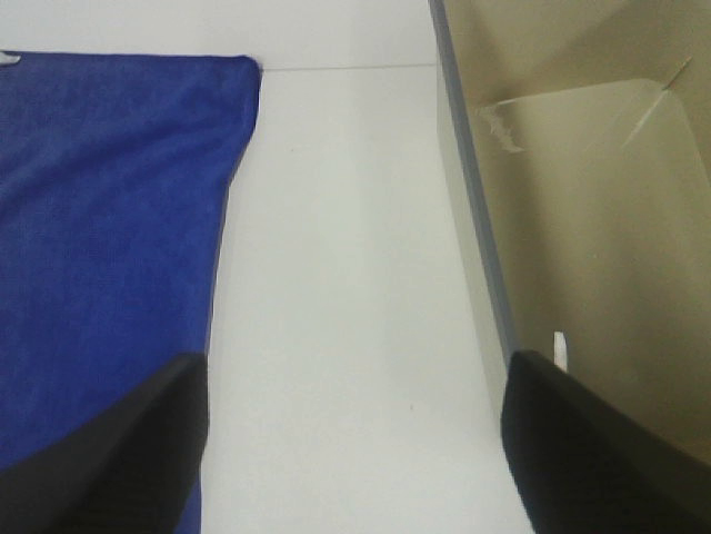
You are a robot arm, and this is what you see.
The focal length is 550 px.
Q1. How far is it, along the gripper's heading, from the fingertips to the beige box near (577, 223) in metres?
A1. 0.354 metres

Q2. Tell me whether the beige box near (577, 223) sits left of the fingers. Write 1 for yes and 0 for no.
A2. 0

